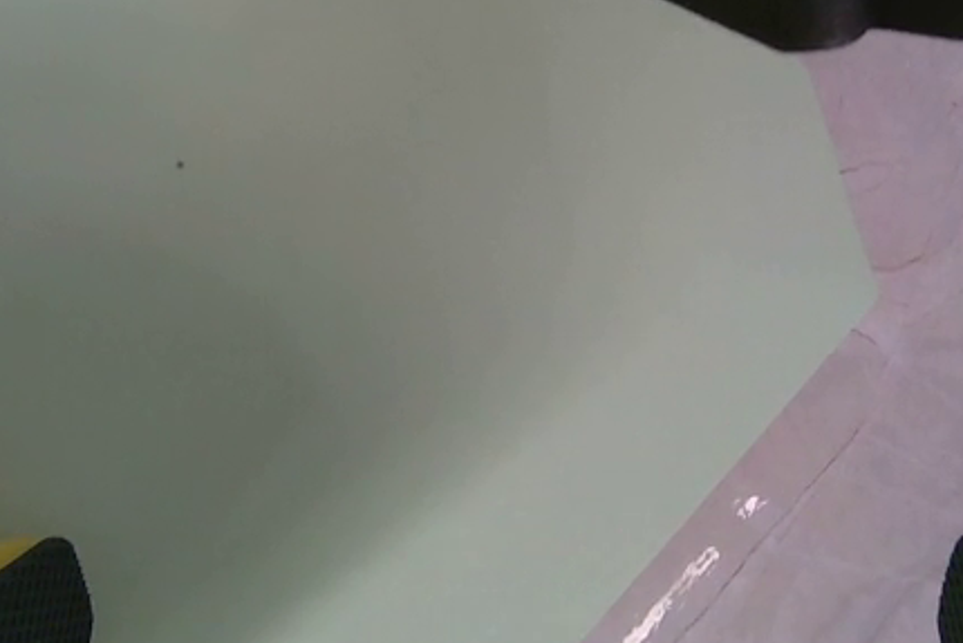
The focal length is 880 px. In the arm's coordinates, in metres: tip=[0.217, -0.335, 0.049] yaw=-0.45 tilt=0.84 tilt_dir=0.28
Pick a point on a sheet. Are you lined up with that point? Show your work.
Sheet: pixel (312, 292)
Going straight down, the gripper lands at: (348, 524)
Offset right in the picture ≈ -0.005 m
Offset up in the picture ≈ 0.032 m
Picture right, in the arm's axes = (cos(yaw), sin(yaw)) = (cos(-0.45), sin(-0.45)) = (0.900, -0.435)
Picture up, in the arm's axes = (-sin(yaw), cos(yaw)) = (0.435, 0.900)
Move = offset right × picture right + offset up × picture up = -0.005 × (0.900, -0.435) + 0.032 × (0.435, 0.900) = (0.009, 0.031) m
New position = tip + move = (0.217, -0.335) + (0.009, 0.031) = (0.226, -0.304) m
Distance to move = √(0.009² + 0.031²) = 0.032 m
Lined up (within 0.02 m)? 0.032 ≥ 0.02, so no
